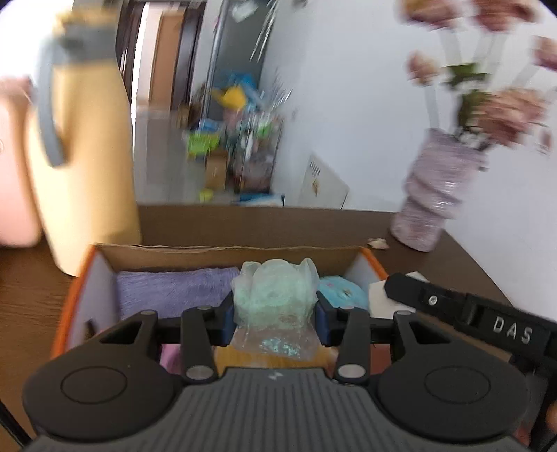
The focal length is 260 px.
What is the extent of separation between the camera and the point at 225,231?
1.343ft

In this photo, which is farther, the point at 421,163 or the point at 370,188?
the point at 370,188

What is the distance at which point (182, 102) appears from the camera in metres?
3.65

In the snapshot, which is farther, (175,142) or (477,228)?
(175,142)

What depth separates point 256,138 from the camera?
1.86 metres

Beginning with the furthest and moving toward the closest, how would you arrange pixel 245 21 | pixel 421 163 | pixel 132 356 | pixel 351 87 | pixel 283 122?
1. pixel 245 21
2. pixel 283 122
3. pixel 351 87
4. pixel 421 163
5. pixel 132 356

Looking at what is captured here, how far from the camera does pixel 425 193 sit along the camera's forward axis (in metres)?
0.43

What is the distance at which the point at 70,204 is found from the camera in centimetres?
20.9

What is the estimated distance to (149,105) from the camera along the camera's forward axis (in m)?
3.84

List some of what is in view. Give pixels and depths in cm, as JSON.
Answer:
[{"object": "jug", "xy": [83, 167], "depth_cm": 19.9}, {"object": "box", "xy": [104, 257], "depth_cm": 23.8}, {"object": "vase", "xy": [435, 194], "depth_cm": 41.7}]

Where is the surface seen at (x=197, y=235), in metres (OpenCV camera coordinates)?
(-0.123, 0.004, 0.388)

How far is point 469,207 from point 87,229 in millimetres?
786

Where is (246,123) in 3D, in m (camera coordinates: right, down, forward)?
(-0.243, -0.857, 1.920)

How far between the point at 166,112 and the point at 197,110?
1273mm

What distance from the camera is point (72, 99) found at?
0.16 meters

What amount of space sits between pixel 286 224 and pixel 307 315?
13.68 inches

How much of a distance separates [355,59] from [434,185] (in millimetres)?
933

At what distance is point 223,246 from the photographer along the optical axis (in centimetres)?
38.1
